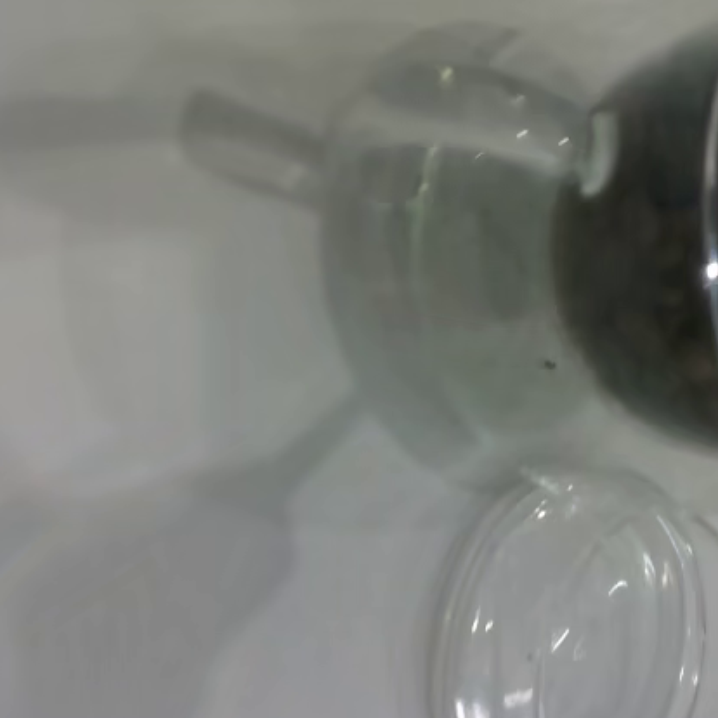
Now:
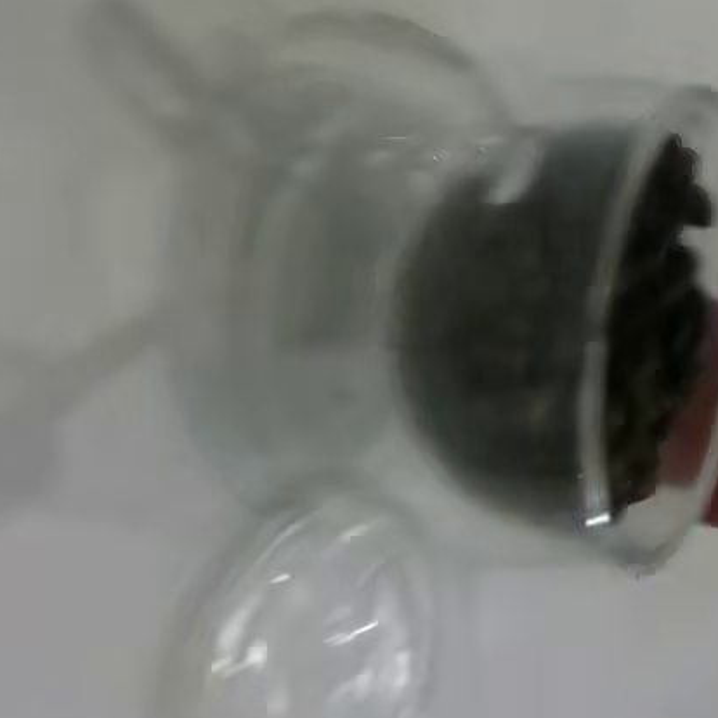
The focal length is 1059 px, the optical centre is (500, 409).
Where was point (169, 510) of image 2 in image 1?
[394, 520]
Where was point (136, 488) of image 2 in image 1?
[358, 507]
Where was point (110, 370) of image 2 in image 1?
[309, 412]
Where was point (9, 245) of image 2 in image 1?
[192, 331]
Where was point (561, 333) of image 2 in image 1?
[692, 300]
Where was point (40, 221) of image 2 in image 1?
[214, 301]
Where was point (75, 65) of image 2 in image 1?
[211, 155]
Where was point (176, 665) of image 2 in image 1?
[434, 652]
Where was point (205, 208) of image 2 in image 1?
[364, 242]
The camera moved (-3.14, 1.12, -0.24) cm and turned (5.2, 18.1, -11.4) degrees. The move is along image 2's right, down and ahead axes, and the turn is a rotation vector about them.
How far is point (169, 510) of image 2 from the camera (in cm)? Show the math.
In image 1: (394, 520)
Lens distortion: small
Corrected for the turn = (394, 520) rotated by (-5.2, -18.1, 11.4) degrees = (-3, 572)
Shift in x = -3 − 169 = -172 px
Pixels from centre = -3 − 500 = -503 px
Depth = (focal length × move right − pixels from centre × move ahead) ÷ shift = (1059 × (-3.14) − (-503) × (-0.24)) ÷ (-172) = (-3325.26 − 120.72) ÷ (-172) = -3445.98 ÷ (-172) = 20.0 cm
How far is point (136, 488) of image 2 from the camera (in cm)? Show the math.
In image 1: (358, 507)
Lens distortion: small
Corrected for the turn = (358, 507) rotated by (-5.2, -18.1, 11.4) degrees = (-42, 551)
Shift in x = -42 − 136 = -178 px
Pixels from centre = -42 − 500 = -542 px
Depth = (focal length × move right − pixels from centre × move ahead) ÷ shift = (1059 × (-3.14) − (-542) × (-0.24)) ÷ (-178) = (-3325.26 − 130.08) ÷ (-178) = -3455.34 ÷ (-178) = 19.4 cm
